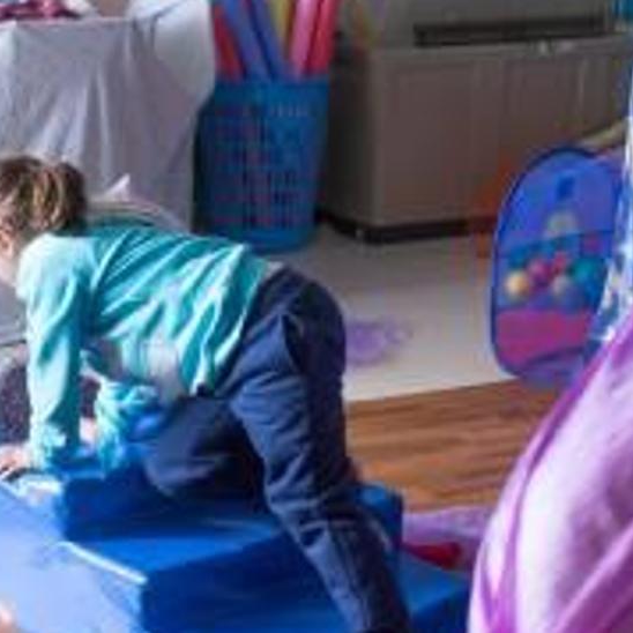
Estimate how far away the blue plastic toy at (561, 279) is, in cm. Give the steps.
Opposite edges: (569, 146), (527, 380)
Real size ≈ 37.6 cm
Size in the image = √((569 − 527)² + (380 − 146)²) = 238 px
Focal length ≈ 1760 px
Distance = focal length × real size / size in the image = 1760 × 37.6 / 238 = 278.1 cm
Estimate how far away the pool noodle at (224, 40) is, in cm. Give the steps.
Opposite edges: (219, 0), (227, 80)
Real size ≈ 20.8 cm
Size in the image = √((227 − 219)² + (80 − 0)²) = 80 px
Distance = focal length × real size / size in the image = 1760 × 20.8 / 80 = 457.6 cm
